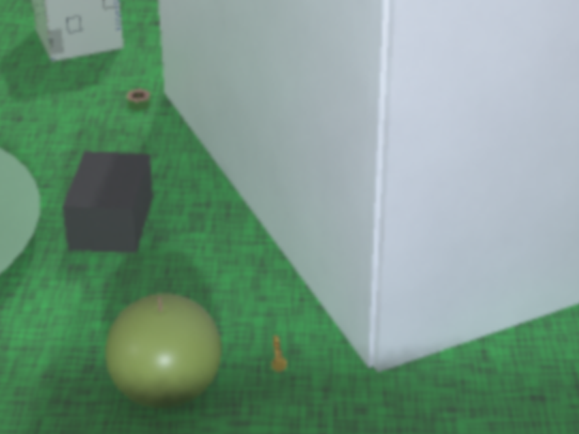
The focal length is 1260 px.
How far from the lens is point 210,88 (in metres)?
1.020

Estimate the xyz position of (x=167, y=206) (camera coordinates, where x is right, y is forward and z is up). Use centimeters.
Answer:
(-9.7, 100.6, 0.9)

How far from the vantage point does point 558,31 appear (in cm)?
75.2

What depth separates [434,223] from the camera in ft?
2.615

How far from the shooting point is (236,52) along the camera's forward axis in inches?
37.02

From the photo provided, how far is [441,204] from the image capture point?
0.790 m

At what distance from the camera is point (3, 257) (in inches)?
36.42

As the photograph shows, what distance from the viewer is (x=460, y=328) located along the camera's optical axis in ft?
2.836

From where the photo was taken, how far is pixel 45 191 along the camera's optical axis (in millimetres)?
1023

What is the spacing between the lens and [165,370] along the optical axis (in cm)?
78.5
